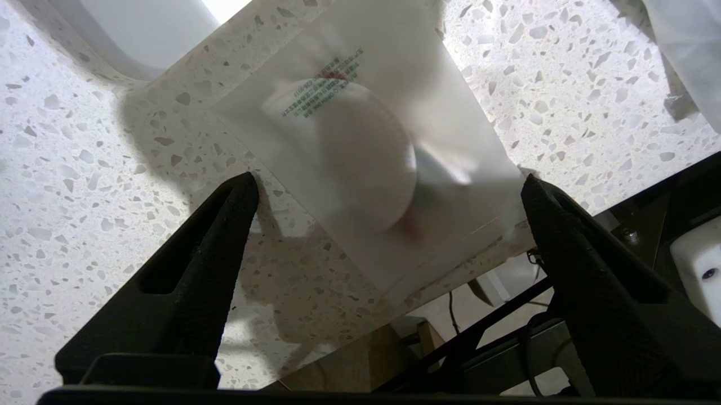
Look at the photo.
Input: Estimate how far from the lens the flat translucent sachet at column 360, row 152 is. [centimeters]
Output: 11.6 centimeters
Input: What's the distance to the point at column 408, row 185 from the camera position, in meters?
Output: 0.122 meters
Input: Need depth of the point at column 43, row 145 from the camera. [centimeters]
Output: 11.9 centimeters
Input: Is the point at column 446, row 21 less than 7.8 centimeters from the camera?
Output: no
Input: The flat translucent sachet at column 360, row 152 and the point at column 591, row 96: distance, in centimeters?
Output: 7.7 centimeters
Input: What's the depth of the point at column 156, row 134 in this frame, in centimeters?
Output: 11.9 centimeters
